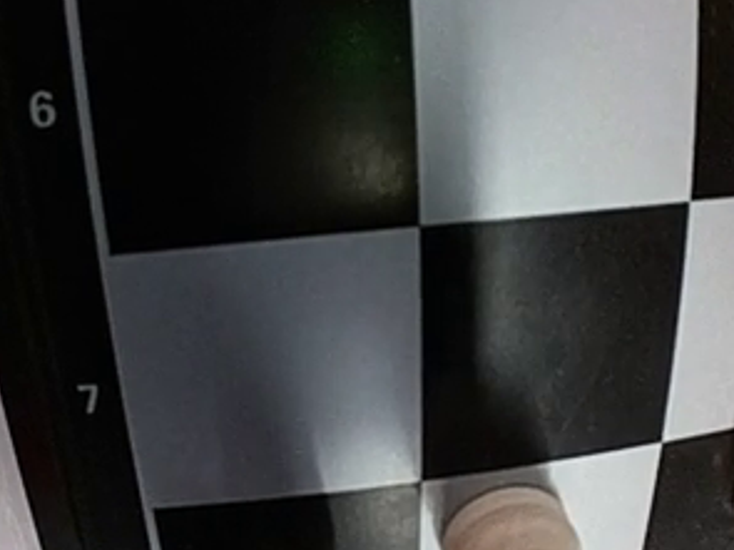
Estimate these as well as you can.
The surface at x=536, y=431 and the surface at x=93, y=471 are 2.0 inches apart.
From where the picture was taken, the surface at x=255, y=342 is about 3.5 inches away.
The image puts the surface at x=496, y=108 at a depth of 3.3 inches.
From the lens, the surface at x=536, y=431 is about 3.9 inches away.
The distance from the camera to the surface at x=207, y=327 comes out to 3.4 inches.
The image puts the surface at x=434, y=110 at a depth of 3.2 inches.
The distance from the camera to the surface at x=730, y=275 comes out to 3.8 inches.
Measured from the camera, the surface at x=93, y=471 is 3.6 inches away.
